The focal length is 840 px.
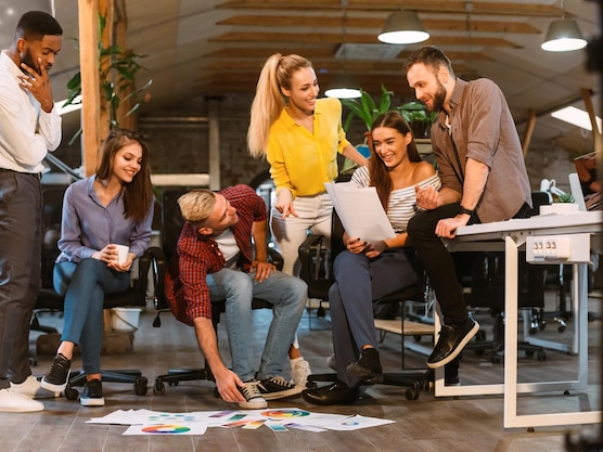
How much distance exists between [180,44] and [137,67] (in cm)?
571

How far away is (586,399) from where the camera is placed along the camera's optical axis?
3241mm

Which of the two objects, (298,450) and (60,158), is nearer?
(298,450)

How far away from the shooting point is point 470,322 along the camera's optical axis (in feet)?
9.69

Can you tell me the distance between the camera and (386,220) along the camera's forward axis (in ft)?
10.1

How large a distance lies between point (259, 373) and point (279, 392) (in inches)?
5.9

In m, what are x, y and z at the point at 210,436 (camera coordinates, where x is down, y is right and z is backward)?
(0.65, -0.28, -2.62)

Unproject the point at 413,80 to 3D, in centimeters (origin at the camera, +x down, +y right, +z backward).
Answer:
(-54, 42, -313)

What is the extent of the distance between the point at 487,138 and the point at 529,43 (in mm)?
8611

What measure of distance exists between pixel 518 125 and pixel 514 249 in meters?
12.9

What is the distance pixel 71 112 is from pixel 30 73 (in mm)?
8264

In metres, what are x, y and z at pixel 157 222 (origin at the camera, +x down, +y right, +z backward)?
(-0.05, -2.29, -13.44)

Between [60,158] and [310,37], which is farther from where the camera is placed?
[60,158]

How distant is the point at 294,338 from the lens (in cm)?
350

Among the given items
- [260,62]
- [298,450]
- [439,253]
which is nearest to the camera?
[298,450]

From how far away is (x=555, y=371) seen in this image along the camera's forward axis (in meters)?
4.08

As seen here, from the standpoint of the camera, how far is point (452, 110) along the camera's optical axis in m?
3.13

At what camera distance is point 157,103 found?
14.0 m

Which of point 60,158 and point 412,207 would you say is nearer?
point 412,207

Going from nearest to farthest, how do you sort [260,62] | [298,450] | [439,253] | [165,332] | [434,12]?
[298,450] → [439,253] → [165,332] → [434,12] → [260,62]

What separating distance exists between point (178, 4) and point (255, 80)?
16.6 feet

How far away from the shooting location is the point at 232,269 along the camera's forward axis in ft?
11.3

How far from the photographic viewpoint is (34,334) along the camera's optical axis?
6460mm
